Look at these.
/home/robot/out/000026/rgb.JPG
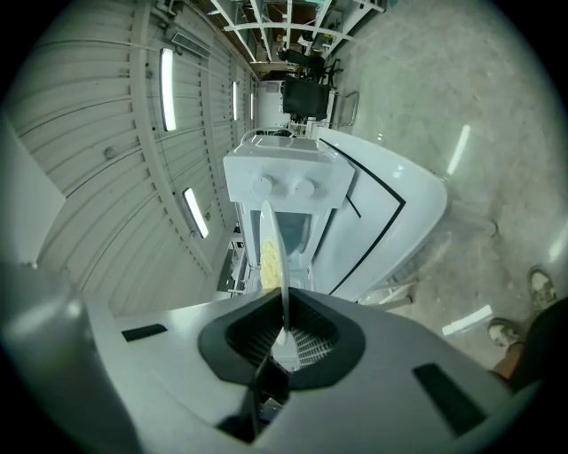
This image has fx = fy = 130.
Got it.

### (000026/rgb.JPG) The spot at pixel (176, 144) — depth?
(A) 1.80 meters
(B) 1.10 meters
A

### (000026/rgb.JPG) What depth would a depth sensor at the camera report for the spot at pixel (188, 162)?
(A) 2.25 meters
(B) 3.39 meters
A

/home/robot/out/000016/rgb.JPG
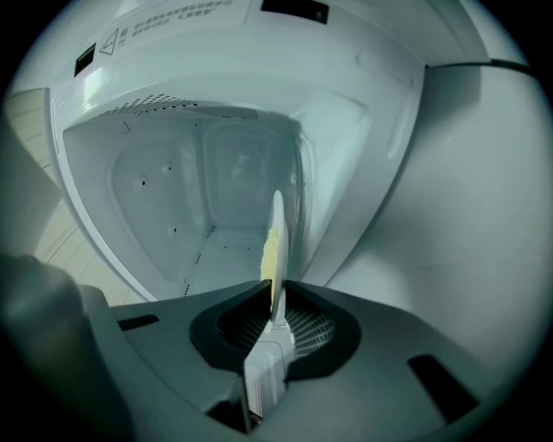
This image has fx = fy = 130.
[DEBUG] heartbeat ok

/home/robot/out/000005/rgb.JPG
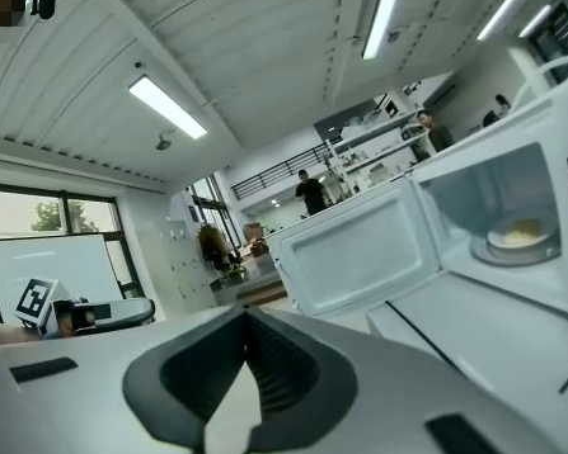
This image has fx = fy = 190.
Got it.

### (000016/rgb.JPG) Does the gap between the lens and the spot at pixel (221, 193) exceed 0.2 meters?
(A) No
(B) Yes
B

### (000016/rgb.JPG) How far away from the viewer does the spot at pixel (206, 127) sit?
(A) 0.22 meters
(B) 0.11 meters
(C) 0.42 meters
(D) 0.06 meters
A

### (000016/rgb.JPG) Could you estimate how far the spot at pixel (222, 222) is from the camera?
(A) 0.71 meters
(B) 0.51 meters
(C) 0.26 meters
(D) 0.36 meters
D

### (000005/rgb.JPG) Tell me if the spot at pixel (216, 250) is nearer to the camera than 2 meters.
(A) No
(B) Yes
A

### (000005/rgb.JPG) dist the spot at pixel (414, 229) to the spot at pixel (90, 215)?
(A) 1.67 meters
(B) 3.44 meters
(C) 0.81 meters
B

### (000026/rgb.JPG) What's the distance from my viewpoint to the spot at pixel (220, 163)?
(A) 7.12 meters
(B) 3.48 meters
B

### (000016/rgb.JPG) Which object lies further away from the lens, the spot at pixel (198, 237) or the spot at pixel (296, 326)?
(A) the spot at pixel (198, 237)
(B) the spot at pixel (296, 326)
A

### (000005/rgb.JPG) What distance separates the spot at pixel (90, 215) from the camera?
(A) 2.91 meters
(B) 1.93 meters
B

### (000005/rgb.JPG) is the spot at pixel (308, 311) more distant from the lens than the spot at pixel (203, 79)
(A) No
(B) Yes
A

